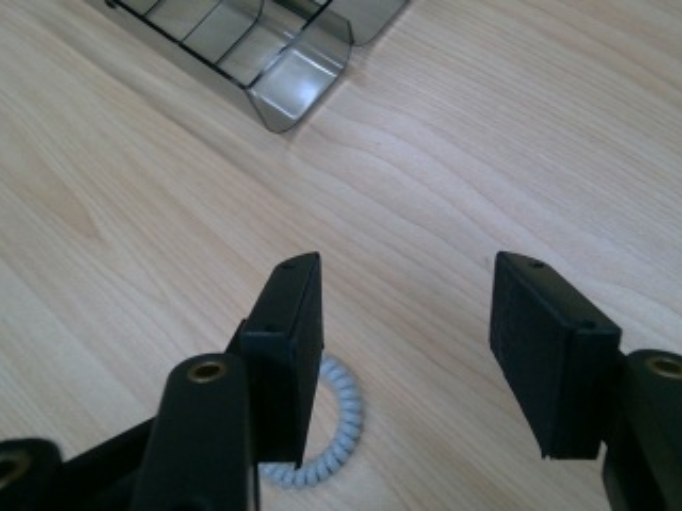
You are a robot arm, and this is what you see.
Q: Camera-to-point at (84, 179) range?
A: 241mm.
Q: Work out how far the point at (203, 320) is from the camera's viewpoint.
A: 209mm.
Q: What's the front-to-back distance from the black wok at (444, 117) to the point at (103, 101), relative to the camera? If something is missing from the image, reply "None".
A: None
